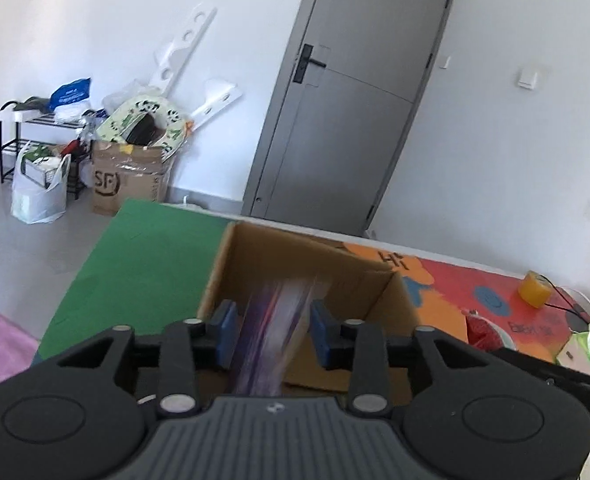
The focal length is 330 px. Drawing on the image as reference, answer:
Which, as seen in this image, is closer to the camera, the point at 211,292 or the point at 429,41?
the point at 211,292

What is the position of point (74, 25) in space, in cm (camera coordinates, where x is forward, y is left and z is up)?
(120.1, 119.8, 117.7)

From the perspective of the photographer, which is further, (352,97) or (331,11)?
(352,97)

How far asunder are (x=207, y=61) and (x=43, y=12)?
1.102 m

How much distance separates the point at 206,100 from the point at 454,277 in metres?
1.483

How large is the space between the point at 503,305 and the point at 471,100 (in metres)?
1.233

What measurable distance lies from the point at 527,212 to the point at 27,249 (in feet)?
6.826

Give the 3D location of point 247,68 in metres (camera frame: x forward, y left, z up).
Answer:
(1.549, 0.243, 0.905)

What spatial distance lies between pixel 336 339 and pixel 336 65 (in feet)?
5.967

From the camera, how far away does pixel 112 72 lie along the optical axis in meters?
1.407

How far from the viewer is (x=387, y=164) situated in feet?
6.509

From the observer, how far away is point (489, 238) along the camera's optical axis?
1.164m

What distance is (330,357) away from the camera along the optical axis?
102 mm

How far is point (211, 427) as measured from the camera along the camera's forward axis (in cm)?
5.2

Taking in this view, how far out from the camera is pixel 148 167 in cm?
142.7

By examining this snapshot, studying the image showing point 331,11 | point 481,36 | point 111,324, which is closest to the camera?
point 111,324

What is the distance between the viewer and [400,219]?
1818 millimetres

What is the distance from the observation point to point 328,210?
2096mm

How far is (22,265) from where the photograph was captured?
41.07 inches

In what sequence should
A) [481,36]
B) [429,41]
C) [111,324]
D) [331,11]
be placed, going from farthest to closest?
[429,41] > [331,11] > [481,36] > [111,324]

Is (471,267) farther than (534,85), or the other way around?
(534,85)

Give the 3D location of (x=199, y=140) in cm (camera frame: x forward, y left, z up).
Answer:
(171.3, 52.7, 55.1)

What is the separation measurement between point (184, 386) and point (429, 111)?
6.406 ft
